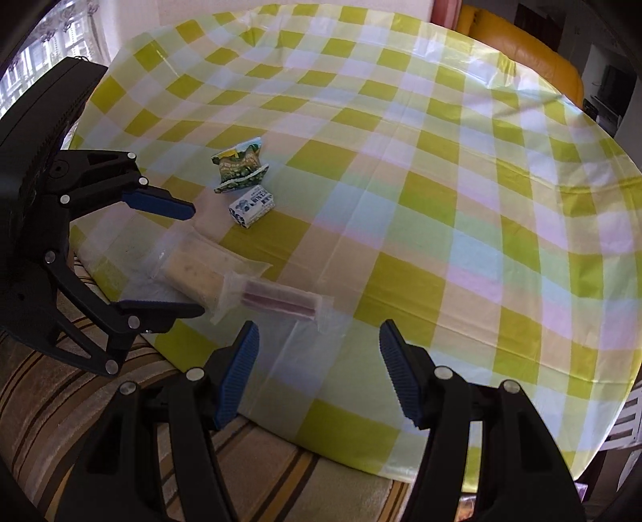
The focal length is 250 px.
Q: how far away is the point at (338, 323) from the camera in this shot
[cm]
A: It's 15.3 centimeters away.
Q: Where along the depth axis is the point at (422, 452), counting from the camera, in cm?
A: Roughly 11.0 centimeters.
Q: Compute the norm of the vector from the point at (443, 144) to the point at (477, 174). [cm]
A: Roughly 6.2 centimeters.
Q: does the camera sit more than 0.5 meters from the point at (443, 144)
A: No.
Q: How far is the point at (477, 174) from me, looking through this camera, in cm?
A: 23.9 centimeters, roughly.
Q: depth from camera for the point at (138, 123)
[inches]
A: The depth is 11.3 inches.
